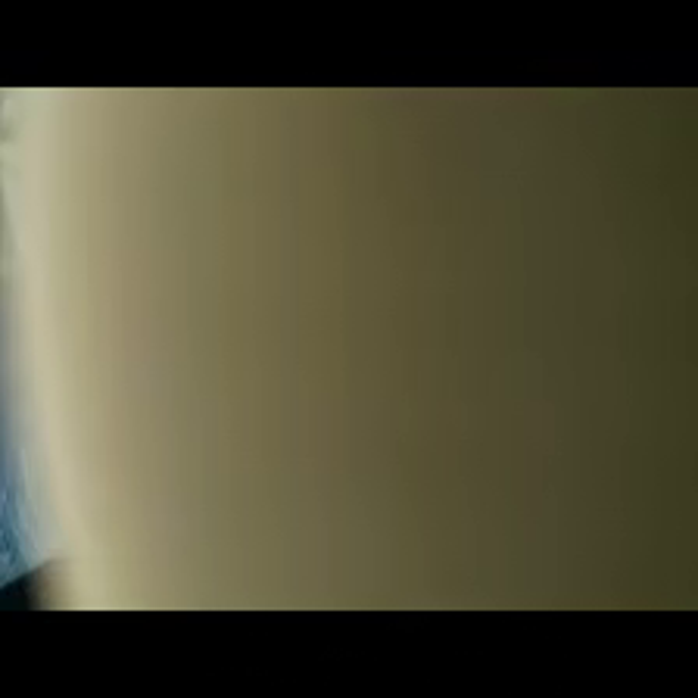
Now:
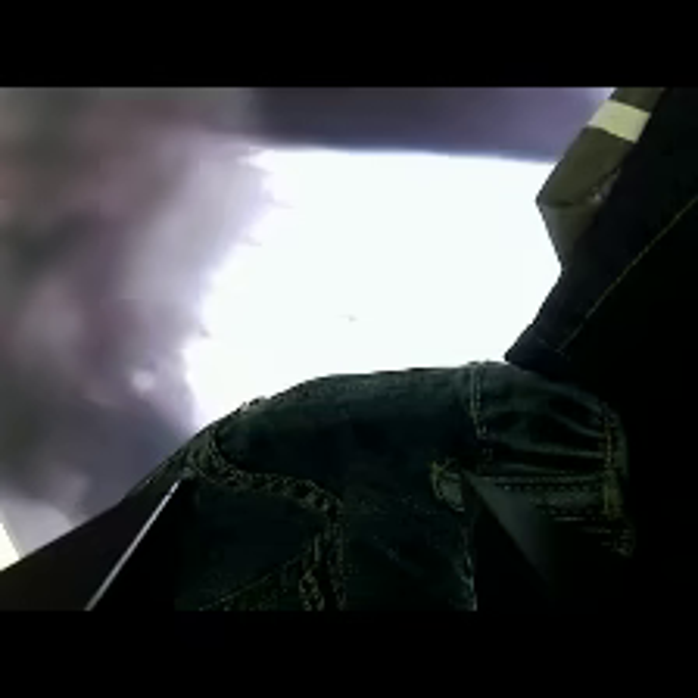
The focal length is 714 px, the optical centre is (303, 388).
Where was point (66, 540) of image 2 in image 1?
on the gripper
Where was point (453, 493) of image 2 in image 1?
moved
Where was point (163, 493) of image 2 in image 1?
on the gripper
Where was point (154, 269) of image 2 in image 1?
out of view
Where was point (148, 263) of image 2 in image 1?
out of view
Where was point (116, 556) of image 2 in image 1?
on the gripper
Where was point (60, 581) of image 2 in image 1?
on the gripper
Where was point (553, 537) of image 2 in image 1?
on the gripper
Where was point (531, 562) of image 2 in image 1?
on the gripper
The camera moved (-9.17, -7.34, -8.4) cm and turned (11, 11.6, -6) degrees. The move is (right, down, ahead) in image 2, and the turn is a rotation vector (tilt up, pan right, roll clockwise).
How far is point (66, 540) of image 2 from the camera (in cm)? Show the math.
Same point in image 1: it moves with the camera, so can't triangulate
Estimated depth ≈ 12.1 cm
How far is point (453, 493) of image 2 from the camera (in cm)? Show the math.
Same point in image 1: it moved, so can't triangulate
Estimated depth ≈ 15.8 cm
